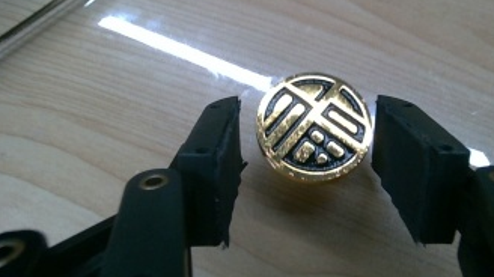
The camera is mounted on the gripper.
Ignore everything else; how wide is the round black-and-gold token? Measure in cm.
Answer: 3.0 cm.
